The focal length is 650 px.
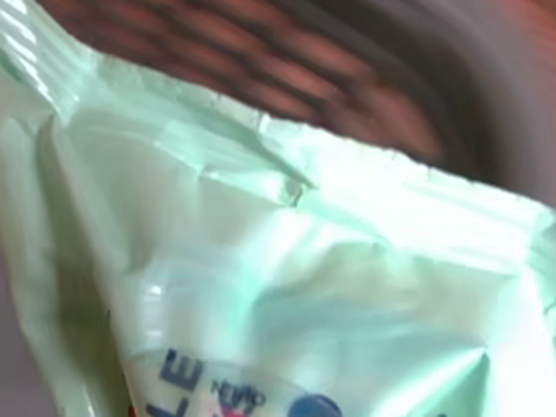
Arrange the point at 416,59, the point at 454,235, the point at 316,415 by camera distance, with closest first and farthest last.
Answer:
the point at 316,415 → the point at 454,235 → the point at 416,59

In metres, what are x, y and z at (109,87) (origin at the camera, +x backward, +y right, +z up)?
(-0.078, -0.021, 0.015)

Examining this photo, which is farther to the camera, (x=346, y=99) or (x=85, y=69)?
(x=346, y=99)

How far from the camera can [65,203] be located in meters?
0.072

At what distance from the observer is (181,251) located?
69mm

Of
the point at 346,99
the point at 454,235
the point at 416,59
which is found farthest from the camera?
the point at 346,99

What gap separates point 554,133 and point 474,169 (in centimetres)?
2.6

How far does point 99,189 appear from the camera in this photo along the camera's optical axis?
0.072 metres

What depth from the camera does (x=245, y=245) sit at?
0.072m

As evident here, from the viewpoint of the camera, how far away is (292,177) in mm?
79

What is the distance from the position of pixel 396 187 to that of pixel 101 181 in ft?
0.117

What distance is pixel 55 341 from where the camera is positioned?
0.070 meters

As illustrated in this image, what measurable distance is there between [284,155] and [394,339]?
2.4 cm

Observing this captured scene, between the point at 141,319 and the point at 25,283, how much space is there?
1.6 centimetres

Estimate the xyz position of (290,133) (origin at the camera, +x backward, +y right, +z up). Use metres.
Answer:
(-0.079, 0.001, 0.009)

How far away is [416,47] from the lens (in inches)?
7.90

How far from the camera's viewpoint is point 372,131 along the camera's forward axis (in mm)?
236

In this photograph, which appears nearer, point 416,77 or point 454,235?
point 454,235

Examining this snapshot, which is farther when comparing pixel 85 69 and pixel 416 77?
pixel 416 77

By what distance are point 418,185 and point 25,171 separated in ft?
0.156

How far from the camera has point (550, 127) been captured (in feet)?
0.618

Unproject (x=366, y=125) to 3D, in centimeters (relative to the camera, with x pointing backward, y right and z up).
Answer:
(-23.7, 3.1, 2.9)
